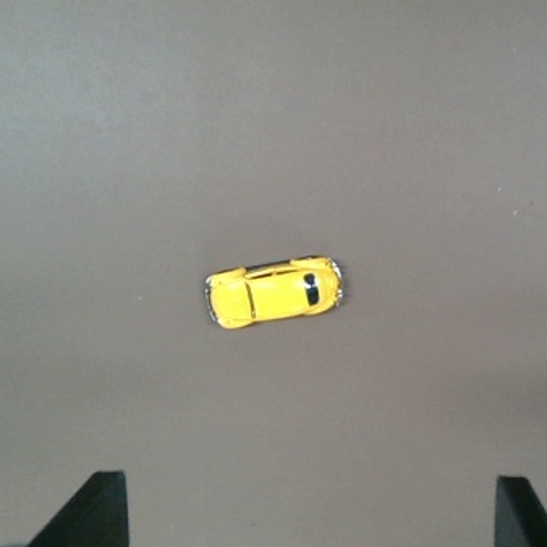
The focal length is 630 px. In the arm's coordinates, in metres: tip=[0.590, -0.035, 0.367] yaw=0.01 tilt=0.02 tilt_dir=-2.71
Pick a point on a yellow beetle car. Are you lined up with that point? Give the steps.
Yellow beetle car: at (298, 287)
Going straight down, the gripper lands at: (349, 278)
Gap right in the picture ≈ -0.039 m
Gap up in the picture ≈ -0.002 m
Picture right, in the arm's axes = (cos(yaw), sin(yaw)) = (cos(0.01), sin(0.01)) = (1.000, 0.010)
Picture up, in the arm's axes = (-sin(yaw), cos(yaw)) = (-0.010, 1.000)
Move = gap right · picture right + gap up · picture up = -0.039 · (1.000, 0.010) + (-0.002) · (-0.010, 1.000) = (-0.039, -0.002) m
Target = tip + move = (0.590, -0.035) + (-0.039, -0.002) = (0.551, -0.037) m
Length of the move = √((-0.039)² + (-0.002)²) = 0.039 m
Lined up (within 0.02 m)? 0.039 ≥ 0.02, so no
